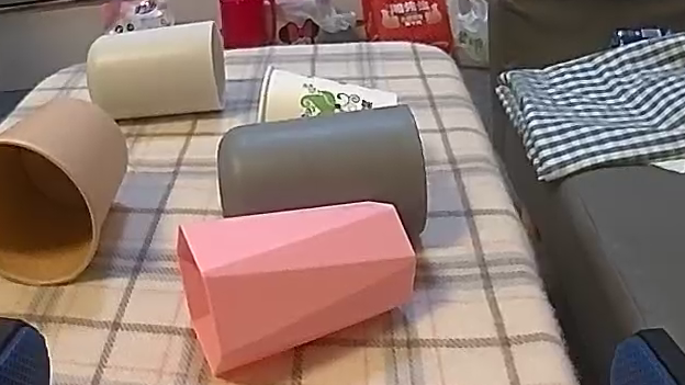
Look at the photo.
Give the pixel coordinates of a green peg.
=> No green peg in this image
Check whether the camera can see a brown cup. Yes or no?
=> Yes
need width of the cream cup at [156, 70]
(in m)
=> About 0.068 m
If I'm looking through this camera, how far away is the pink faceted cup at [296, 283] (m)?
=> About 0.272 m
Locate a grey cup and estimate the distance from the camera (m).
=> [324, 170], 0.339 m
